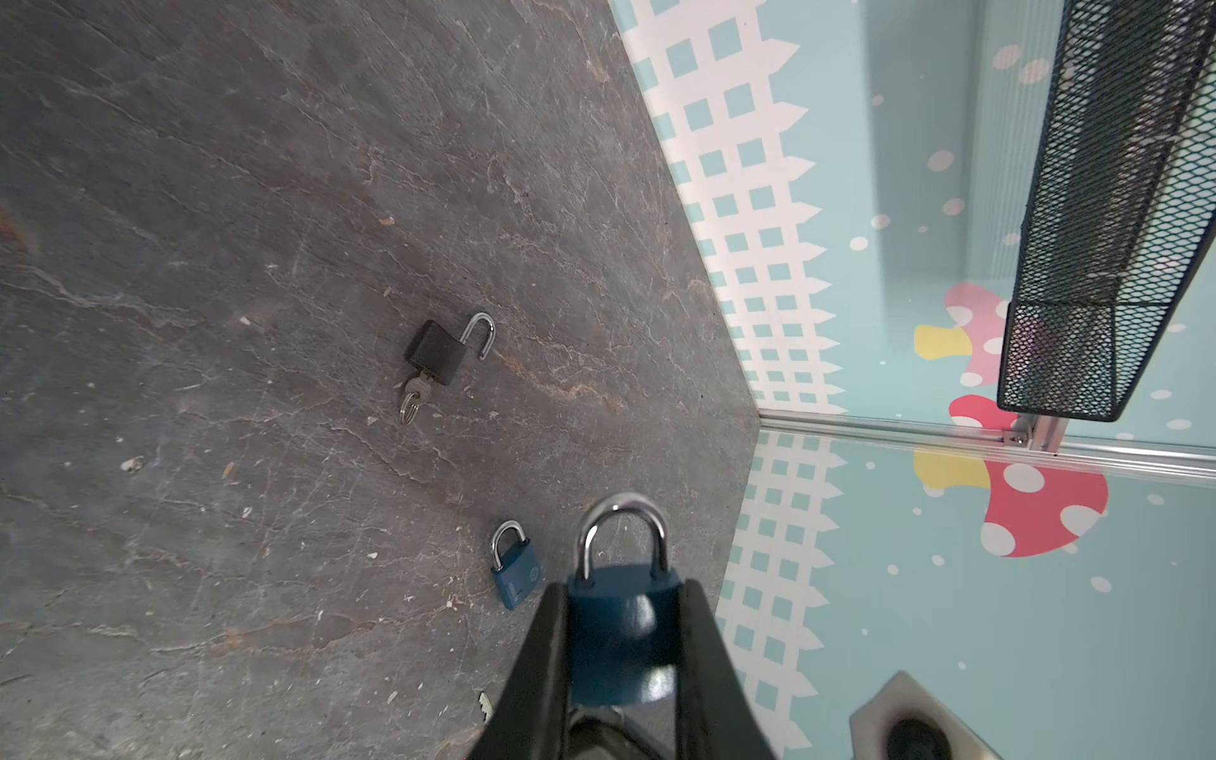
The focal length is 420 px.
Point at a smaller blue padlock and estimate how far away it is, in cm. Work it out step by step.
Position in the image: (517, 568)
Endpoints: (501, 525), (526, 598)
Apparent size = sqrt((526 - 501)**2 + (598 - 525)**2) = 77 px
Real size ~ 5.8 cm
Distance = focal length * real size / apparent size = 420 * 5.8 / 77 = 31.6 cm
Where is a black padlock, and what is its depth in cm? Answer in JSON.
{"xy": [437, 352], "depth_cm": 27.3}
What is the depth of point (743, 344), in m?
0.790
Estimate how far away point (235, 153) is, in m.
0.200
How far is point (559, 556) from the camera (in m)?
0.389
